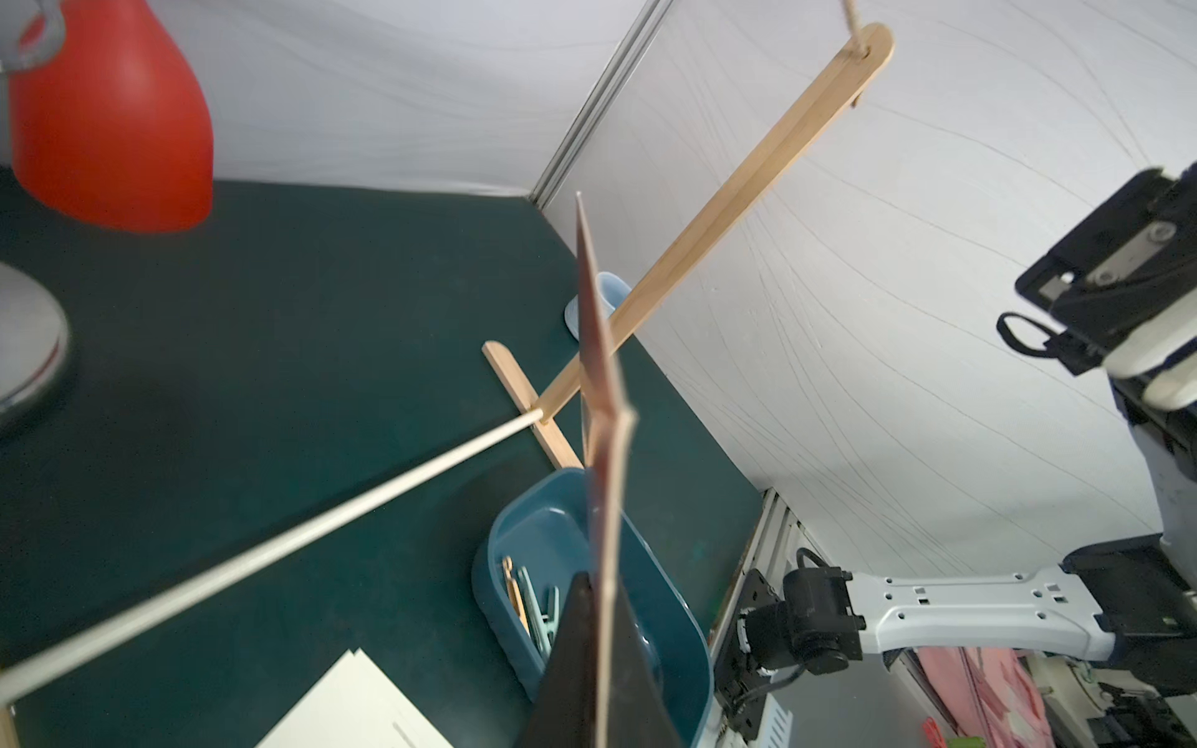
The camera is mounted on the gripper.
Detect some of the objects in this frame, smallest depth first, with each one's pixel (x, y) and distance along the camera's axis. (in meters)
- blue plastic tray: [543, 531], 0.451 m
- pink cloth: [989, 693], 0.723 m

